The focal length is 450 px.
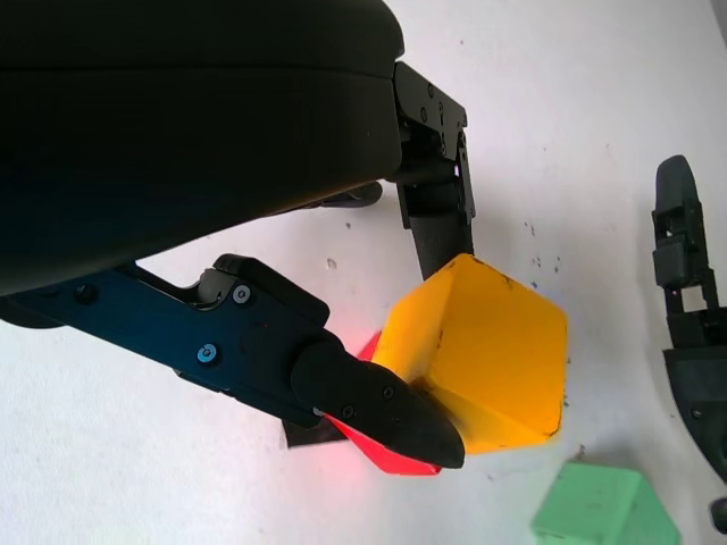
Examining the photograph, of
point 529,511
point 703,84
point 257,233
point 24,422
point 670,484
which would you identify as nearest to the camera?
point 24,422

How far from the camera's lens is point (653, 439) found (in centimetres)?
31.9

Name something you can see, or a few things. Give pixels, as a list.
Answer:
- red block (386,455)
- yellow block (484,353)

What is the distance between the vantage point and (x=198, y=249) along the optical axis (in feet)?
0.64

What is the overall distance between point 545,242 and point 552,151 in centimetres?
7.1

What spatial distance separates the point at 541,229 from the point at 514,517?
0.18 m

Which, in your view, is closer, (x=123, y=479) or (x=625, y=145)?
(x=123, y=479)

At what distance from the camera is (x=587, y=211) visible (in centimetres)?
32.5

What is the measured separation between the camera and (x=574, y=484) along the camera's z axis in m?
0.26

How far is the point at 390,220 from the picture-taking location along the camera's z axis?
0.24 m

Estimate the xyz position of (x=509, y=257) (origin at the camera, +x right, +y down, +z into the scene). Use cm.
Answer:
(9.2, -0.7, 27.8)

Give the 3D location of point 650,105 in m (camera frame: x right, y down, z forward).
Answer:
(0.260, -0.148, 0.398)

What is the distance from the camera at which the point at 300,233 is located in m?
0.21

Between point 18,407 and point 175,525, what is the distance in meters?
0.07

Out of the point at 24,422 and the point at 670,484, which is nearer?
the point at 24,422

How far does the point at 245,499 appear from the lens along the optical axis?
7.14 inches

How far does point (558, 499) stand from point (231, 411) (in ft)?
0.66

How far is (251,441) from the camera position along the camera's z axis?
0.19m
